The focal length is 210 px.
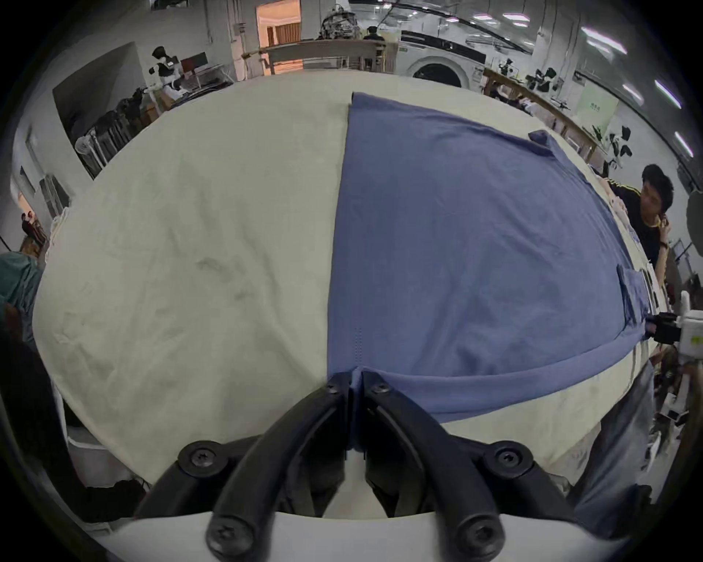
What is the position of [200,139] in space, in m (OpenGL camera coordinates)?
(-0.240, 0.226, -0.223)

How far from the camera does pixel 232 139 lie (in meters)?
0.21

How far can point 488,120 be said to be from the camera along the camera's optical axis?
340 mm

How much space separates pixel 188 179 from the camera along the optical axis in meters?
0.18

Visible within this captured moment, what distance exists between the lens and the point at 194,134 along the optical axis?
0.24 metres

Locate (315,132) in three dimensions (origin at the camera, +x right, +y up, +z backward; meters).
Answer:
(-0.048, 0.195, -0.225)

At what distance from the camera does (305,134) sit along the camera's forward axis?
0.726ft

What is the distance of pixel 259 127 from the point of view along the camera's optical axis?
229mm

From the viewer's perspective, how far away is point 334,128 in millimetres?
237

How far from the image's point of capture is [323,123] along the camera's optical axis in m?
0.24

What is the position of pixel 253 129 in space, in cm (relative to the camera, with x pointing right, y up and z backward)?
(-14.2, 22.0, -22.7)

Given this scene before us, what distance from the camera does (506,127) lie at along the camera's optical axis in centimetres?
34.8
